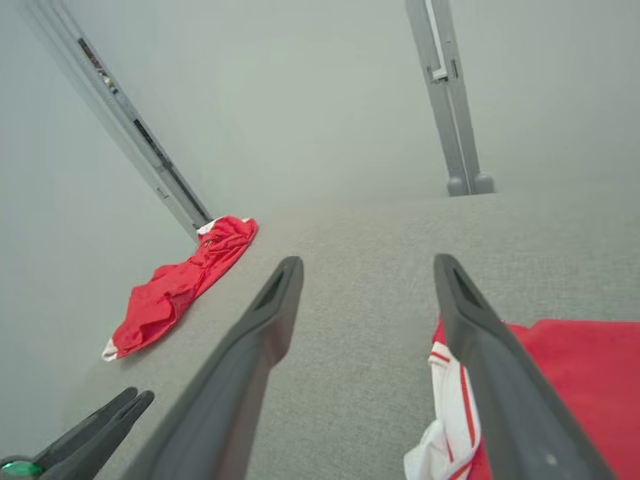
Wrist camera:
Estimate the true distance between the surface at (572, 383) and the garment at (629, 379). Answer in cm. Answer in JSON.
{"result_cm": 3.1}
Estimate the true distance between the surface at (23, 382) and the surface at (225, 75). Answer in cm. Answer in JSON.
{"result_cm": 86.1}
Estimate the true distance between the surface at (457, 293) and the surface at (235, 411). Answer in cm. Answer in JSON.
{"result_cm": 6.0}
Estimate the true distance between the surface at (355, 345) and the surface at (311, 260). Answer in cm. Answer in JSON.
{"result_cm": 18.8}
